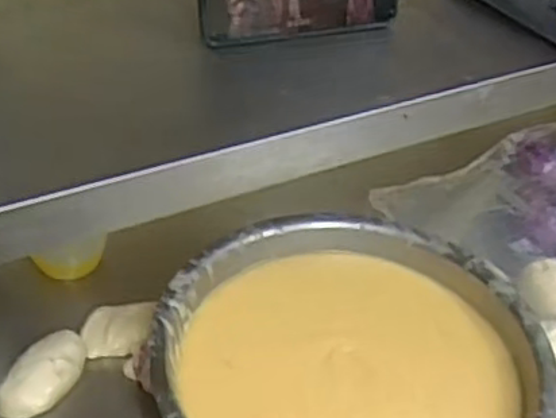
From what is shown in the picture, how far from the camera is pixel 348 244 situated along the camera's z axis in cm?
77.0

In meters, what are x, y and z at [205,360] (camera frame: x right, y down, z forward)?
(-0.060, 0.126, 0.668)

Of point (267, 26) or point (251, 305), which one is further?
point (251, 305)

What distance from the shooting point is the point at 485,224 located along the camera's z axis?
85.2 cm

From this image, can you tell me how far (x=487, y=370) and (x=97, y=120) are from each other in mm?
408

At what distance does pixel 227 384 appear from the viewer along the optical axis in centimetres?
65.5

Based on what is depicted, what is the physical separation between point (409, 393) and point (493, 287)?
0.131m

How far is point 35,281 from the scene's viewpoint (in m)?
0.849

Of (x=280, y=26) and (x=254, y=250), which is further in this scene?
(x=254, y=250)

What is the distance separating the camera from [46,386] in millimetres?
689

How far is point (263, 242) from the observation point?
0.757m

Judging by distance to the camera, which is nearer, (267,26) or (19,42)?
(267,26)

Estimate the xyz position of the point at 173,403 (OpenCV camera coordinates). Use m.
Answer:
(-0.078, 0.146, 0.601)

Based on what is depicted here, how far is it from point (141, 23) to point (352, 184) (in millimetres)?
349

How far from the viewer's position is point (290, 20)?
626 millimetres

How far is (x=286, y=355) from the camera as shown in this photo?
0.684 meters

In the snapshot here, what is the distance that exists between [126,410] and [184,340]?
0.084m

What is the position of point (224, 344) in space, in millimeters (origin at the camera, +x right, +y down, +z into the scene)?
(-45, 115, 684)

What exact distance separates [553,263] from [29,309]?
0.547 meters

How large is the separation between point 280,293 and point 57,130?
0.250 metres

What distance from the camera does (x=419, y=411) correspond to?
2.115 feet
